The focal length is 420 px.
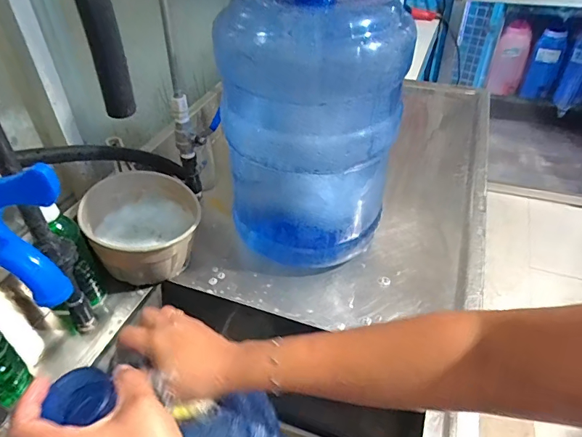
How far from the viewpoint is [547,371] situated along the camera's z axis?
292 millimetres

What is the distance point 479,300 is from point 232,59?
1.578ft

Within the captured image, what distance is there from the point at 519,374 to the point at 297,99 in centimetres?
34.9

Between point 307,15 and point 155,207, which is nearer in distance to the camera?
point 307,15

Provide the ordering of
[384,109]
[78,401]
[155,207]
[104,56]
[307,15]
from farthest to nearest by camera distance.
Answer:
[155,207], [384,109], [307,15], [78,401], [104,56]

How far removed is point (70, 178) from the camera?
743 millimetres

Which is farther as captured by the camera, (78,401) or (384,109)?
(384,109)

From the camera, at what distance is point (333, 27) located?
1.474ft

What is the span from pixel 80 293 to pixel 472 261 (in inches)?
23.37

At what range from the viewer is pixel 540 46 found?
2.35 metres

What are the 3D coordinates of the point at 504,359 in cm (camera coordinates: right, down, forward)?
(15.8, 10.4, 31.2)

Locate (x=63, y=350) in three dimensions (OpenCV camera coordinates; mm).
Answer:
(-314, 183, 584)

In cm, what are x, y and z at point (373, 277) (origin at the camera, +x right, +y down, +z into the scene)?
(13.1, 9.4, 67.5)

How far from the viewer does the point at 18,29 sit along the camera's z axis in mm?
583

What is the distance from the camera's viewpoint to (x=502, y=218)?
6.584 ft

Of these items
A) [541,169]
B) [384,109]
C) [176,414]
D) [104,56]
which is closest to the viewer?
[104,56]

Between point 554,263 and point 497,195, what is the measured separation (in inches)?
18.28

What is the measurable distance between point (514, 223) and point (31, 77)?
198.0 cm

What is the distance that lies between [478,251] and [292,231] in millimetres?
323

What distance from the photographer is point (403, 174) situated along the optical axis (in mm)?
869

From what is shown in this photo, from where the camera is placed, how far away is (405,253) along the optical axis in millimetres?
716

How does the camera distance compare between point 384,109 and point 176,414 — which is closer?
point 176,414

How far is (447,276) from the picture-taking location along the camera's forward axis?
669mm
